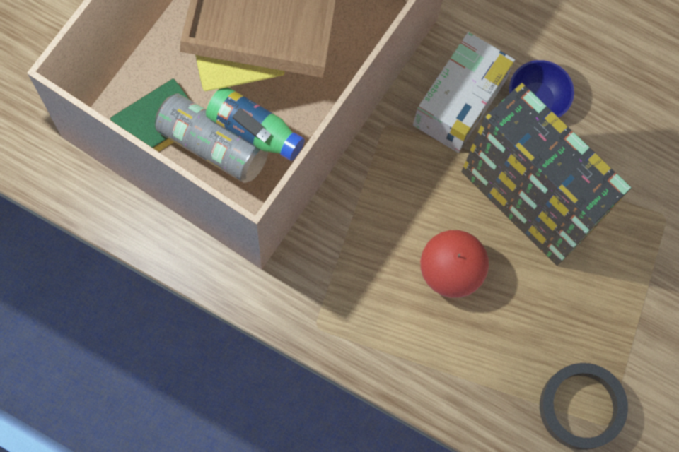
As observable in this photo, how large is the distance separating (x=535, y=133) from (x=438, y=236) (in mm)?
192

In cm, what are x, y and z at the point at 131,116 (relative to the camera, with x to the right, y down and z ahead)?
(-25.4, -13.4, 157.9)

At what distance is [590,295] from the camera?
1577 mm

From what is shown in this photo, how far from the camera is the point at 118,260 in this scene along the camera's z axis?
158.2 cm

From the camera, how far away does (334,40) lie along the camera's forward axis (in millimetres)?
1647

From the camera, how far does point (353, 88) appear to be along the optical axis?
1.407 meters

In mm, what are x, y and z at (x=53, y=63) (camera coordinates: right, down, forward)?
(-315, -180, 1424)

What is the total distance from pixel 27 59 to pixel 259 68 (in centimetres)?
33.7

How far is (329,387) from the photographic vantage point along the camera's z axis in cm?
214.0

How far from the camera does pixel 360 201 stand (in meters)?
1.597

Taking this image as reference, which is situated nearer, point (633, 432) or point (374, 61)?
point (374, 61)

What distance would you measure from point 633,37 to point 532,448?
1.794 feet

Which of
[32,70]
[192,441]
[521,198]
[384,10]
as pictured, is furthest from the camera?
[192,441]

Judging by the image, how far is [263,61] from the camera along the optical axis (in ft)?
4.682

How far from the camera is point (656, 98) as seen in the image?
1.646m

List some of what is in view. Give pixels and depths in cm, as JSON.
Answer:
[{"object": "plug", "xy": [251, 125], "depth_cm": 146.1}]

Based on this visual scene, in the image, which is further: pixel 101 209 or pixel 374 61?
pixel 101 209

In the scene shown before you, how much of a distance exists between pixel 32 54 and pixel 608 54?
734 mm
